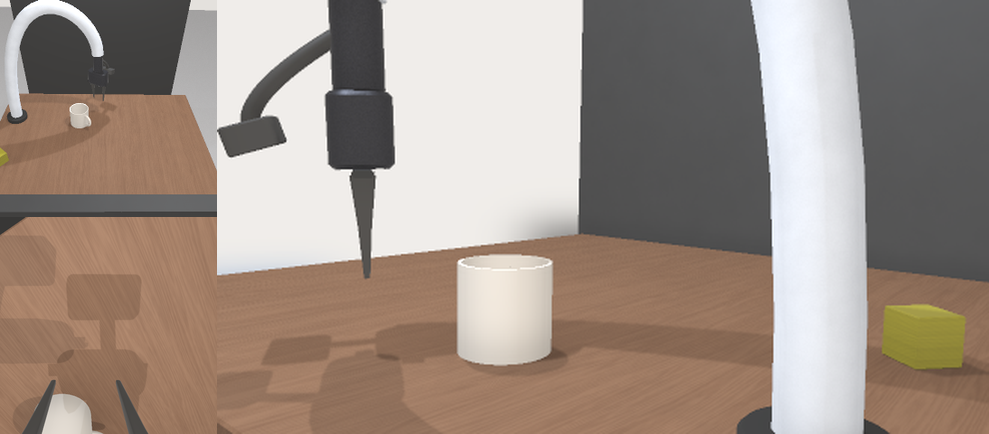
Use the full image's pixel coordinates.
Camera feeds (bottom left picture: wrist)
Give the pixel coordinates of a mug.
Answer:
(70, 428)

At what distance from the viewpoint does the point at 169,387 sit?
8.85 inches

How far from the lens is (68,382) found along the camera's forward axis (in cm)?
19.6

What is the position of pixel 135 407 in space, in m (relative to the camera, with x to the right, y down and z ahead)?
(0.037, 0.120, 0.227)

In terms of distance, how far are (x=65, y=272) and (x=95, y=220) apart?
0.184 feet

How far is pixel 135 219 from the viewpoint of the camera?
15.3 centimetres

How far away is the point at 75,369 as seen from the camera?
0.629 feet

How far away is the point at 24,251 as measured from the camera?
142mm

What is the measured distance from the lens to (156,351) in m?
0.203

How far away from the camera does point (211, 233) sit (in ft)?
0.558

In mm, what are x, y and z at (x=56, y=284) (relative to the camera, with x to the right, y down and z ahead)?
(-57, -44, 157)

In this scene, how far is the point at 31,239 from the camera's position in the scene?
0.140 metres
